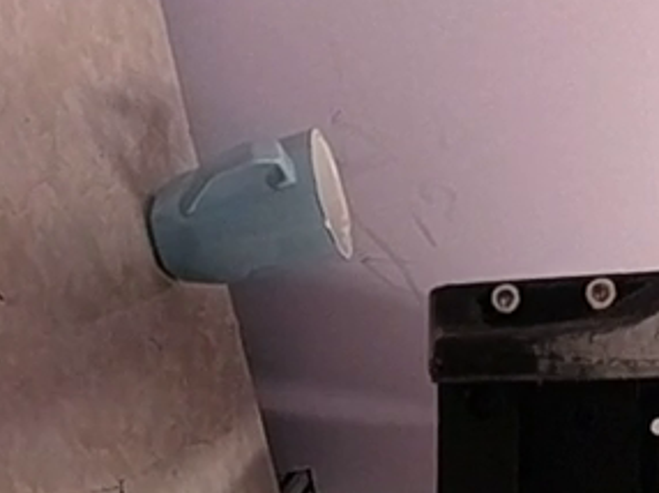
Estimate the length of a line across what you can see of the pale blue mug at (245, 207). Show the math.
Physical size ~ 7.9 cm
Edges: (232, 149), (261, 275)
Size in pixels = sqrt((261 - 232)**2 + (275 - 149)**2) = 129 px
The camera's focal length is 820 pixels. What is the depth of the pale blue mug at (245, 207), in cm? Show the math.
Distance = focal length * physical size / size in pixels = 820 * 7.9 / 129 = 50.2 cm
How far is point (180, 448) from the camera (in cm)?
47.7
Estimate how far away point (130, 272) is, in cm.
45.9
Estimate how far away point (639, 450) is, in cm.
16.9
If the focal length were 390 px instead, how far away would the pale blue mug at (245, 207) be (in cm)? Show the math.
Distance = focal length * physical size / size in pixels = 390 * 7.9 / 129 = 23.9 cm
